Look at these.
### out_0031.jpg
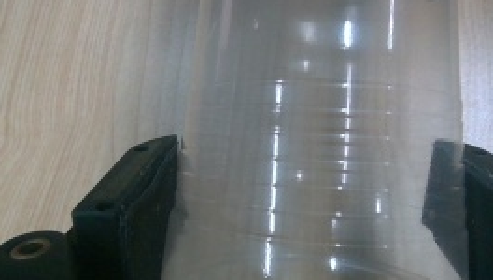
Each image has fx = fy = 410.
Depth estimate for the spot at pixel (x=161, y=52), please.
About 18.3 cm.
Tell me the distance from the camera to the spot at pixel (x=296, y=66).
About 8.5 cm.
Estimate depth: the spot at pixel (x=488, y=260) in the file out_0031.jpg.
About 7.6 cm.
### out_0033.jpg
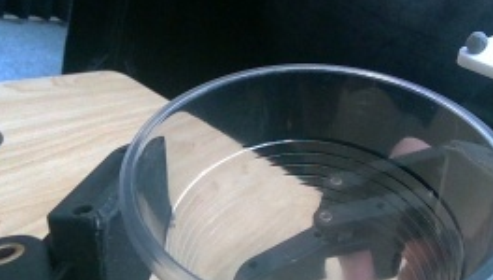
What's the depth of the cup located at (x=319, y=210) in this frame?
About 13.9 cm.
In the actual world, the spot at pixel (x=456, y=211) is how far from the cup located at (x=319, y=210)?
About 5.3 cm.
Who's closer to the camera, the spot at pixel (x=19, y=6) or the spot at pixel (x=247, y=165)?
The spot at pixel (x=247, y=165).
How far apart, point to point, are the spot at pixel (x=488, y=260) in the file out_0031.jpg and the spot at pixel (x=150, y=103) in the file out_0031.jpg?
About 13.8 cm.
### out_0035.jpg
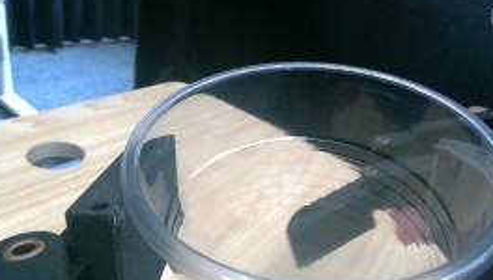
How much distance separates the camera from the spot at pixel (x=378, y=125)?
About 12.5 cm.
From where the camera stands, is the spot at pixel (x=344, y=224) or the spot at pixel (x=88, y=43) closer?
The spot at pixel (x=344, y=224).
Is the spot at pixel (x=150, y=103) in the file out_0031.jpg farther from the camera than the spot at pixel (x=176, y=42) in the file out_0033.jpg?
No.
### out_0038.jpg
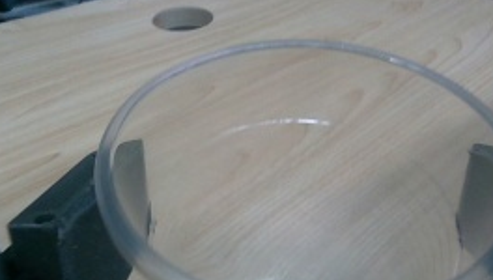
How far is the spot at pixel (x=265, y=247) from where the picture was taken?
About 16.3 cm.
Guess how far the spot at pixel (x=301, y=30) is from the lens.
About 32.1 cm.
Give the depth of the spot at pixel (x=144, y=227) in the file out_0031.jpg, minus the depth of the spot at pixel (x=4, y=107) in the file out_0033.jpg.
-33.1 cm.
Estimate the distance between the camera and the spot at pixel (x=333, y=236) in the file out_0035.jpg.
About 14.8 cm.
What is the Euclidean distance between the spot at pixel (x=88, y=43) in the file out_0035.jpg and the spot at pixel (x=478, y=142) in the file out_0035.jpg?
About 261.2 cm.
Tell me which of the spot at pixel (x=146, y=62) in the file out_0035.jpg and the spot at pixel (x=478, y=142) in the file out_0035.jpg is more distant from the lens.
The spot at pixel (x=146, y=62) in the file out_0035.jpg.
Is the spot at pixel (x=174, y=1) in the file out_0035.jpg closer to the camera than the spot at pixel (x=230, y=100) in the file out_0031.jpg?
No.
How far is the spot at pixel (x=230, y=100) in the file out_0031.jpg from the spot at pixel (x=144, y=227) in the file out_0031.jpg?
About 3.2 cm.
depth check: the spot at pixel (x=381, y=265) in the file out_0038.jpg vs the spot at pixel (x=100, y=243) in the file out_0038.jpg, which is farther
The spot at pixel (x=381, y=265) in the file out_0038.jpg.
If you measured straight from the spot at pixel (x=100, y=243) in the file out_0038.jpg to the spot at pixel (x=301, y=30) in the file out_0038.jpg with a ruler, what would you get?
About 27.5 cm.
